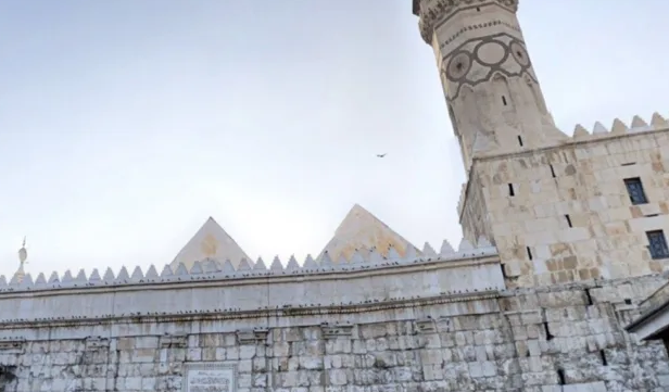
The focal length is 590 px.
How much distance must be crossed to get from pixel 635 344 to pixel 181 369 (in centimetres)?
1523

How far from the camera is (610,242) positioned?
20.6m

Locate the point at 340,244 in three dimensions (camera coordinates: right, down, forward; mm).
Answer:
(440, 2632, 32093)

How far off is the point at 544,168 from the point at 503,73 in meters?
5.94

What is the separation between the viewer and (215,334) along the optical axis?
829 inches

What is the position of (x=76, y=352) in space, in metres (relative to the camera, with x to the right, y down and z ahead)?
(-9.03, 5.51, 21.65)

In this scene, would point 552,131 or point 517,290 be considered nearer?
point 517,290

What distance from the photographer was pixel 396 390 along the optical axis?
19.3 metres

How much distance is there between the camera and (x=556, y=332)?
759 inches

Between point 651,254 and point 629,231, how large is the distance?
1.07 m

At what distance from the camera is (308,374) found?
20.0 m

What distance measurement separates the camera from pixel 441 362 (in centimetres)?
1942

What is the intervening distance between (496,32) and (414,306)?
47.3ft

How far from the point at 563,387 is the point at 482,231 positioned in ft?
22.3

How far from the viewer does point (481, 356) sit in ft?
63.2

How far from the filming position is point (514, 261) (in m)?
20.7

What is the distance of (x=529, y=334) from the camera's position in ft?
63.4

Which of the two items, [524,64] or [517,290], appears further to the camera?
[524,64]

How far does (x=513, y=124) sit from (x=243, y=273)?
12795mm

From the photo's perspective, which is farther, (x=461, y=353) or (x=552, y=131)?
(x=552, y=131)

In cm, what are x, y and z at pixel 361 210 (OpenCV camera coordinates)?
(164, 78, 3356)
